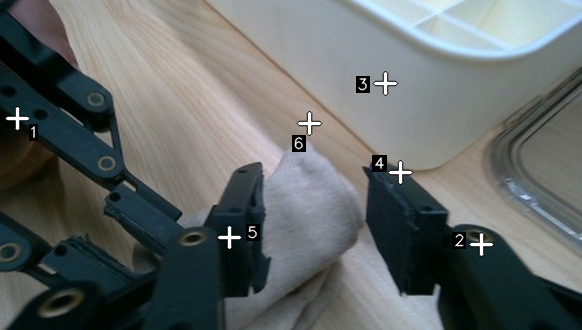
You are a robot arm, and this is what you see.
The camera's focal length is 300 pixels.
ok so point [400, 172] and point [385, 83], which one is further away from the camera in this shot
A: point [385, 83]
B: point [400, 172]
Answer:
A
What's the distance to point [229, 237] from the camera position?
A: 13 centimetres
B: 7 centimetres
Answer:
B
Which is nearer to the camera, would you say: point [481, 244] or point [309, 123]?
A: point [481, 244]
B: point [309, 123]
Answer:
A
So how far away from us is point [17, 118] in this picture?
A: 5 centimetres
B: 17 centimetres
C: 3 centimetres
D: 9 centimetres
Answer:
D
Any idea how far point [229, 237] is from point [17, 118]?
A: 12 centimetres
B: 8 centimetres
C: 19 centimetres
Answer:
B
